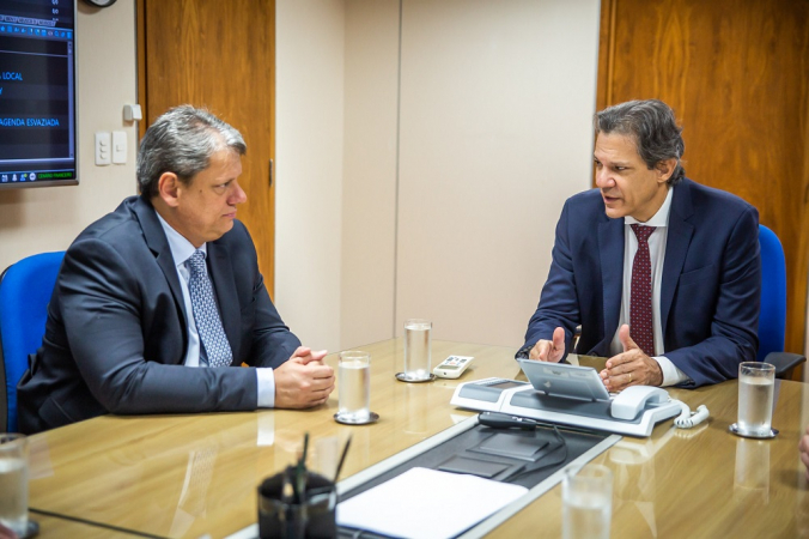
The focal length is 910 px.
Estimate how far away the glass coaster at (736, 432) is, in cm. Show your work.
Edge pixels: (728, 428), (778, 434)
True span parallel to the image plane ≈ 9.9 cm
Span in the image = √((778 − 728)² + (434 − 428)²) = 50 px
Distance from the camera = focal length × true span / span in the image = 910 × 9.9 / 50 = 180.2 cm
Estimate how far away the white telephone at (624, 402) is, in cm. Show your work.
Edge pixels: (520, 366), (707, 419)
True span parallel to the image plane ≈ 39.9 cm
Span in the image = √((707 − 520)² + (419 − 366)²) = 194 px
Distance from the camera = focal length × true span / span in the image = 910 × 39.9 / 194 = 187.2 cm
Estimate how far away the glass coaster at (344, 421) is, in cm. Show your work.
Edge pixels: (334, 420), (379, 417)
True span parallel to the image plane ≈ 9.1 cm
Span in the image = √((379 − 334)² + (420 − 417)²) = 45 px
Distance from the camera = focal length × true span / span in the image = 910 × 9.1 / 45 = 184.0 cm
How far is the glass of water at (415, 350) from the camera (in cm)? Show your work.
Edge pixels: (415, 319), (414, 382)
True span parallel to the image plane ≈ 15.1 cm
Span in the image = √((415 − 414)² + (382 − 319)²) = 63 px
Distance from the camera = focal length × true span / span in the image = 910 × 15.1 / 63 = 218.1 cm
